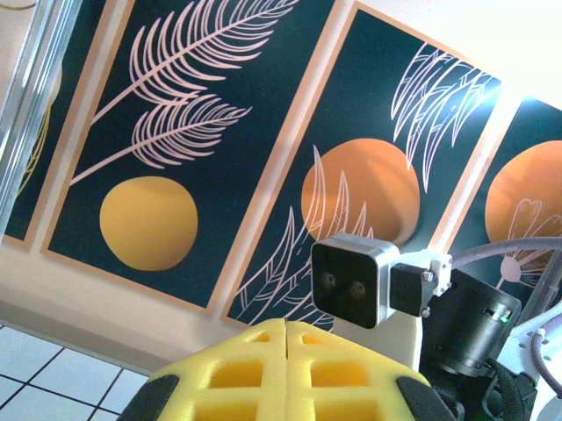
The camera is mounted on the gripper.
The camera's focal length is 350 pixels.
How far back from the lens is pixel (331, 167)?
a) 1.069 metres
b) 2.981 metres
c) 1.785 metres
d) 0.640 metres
d
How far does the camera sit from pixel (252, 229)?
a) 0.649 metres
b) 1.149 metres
a
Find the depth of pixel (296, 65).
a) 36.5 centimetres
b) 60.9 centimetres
b
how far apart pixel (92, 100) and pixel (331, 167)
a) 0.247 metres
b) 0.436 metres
b
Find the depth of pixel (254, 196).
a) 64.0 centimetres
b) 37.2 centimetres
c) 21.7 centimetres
a
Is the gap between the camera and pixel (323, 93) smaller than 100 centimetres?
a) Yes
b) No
a
